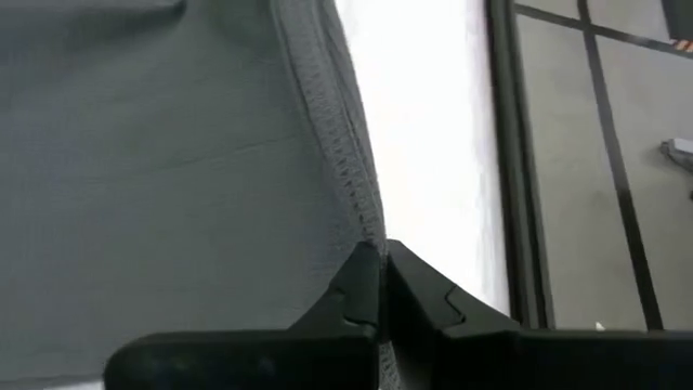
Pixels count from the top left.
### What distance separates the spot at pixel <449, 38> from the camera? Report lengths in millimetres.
306 mm

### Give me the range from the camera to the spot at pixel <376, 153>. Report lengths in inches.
10.0 in

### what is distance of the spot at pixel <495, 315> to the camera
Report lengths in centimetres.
6.4 cm

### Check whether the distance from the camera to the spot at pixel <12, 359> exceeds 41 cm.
No

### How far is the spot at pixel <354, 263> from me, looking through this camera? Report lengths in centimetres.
8.8 cm

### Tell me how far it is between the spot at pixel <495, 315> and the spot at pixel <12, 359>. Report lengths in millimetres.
229 mm

